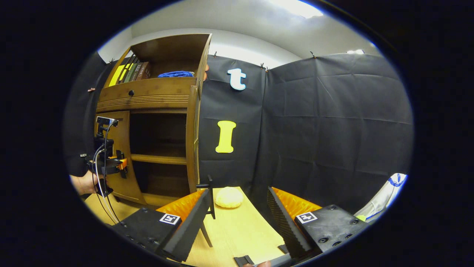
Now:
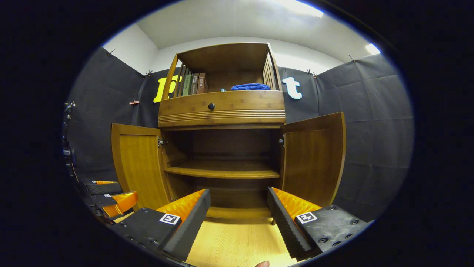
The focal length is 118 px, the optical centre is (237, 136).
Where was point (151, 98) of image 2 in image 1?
[102, 86]
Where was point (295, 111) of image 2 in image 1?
[236, 102]
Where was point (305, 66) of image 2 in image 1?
[261, 60]
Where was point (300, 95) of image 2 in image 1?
[243, 86]
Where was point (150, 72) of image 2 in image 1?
[112, 60]
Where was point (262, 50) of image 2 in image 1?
[202, 41]
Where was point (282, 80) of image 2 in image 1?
[227, 70]
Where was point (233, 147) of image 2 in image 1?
[163, 134]
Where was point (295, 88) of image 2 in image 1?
[239, 80]
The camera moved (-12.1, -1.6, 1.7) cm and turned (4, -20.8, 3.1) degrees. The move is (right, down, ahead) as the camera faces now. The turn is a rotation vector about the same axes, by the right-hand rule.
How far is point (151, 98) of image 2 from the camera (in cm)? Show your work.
Same point in image 1: (102, 86)
Lens distortion: too large to triangulate
Estimated depth ≈ 47.5 cm
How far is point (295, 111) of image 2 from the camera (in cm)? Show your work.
Same point in image 1: (236, 102)
Lens distortion: too large to triangulate
Estimated depth ≈ 57.8 cm
